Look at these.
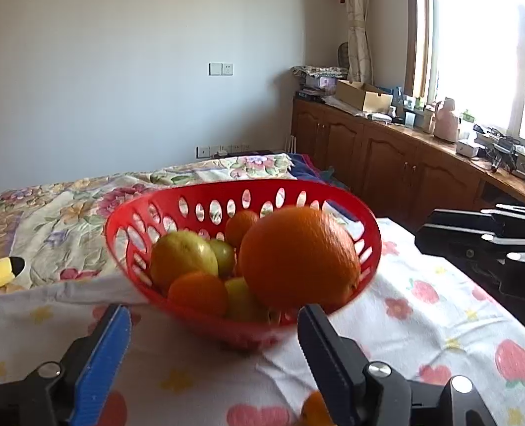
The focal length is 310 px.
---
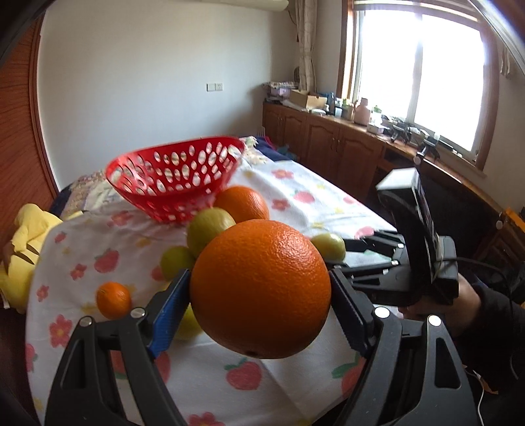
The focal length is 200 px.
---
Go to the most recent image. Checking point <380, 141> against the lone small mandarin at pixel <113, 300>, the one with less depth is the lone small mandarin at pixel <113, 300>.
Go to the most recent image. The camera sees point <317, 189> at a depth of 0.4 m.
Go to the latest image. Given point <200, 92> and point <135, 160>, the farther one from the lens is point <200, 92>.
